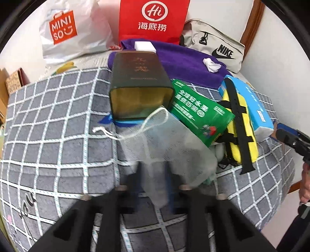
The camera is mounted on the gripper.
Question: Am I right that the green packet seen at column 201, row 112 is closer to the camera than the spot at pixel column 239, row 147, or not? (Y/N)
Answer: N.

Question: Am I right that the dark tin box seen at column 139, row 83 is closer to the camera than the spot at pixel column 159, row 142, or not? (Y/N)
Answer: Y.

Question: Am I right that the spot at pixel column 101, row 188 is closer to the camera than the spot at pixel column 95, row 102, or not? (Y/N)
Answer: Y.

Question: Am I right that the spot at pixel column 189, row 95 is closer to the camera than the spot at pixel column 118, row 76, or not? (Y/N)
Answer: N.

